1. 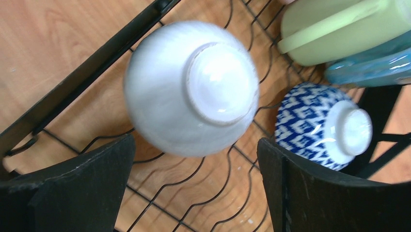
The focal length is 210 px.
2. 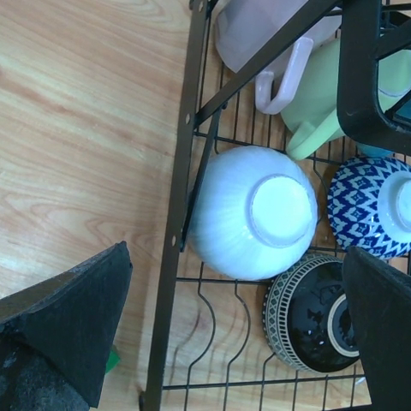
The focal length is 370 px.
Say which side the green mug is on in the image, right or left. Right.
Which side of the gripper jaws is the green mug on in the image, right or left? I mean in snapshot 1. Right.
